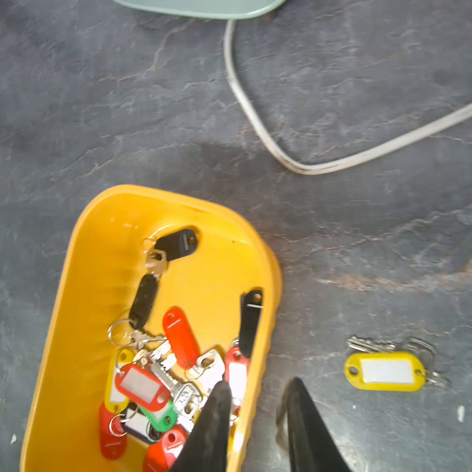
What's the spatial distance between the yellow key at (375, 371) and the red-tagged key at (178, 331)?
(A) 15.6 cm (B) 9.5 cm (C) 25.7 cm (D) 5.8 cm
(A)
What size is the red key at (136, 382) along its longest edge?
(A) 10.1 cm (B) 20.7 cm (C) 5.0 cm
(C)
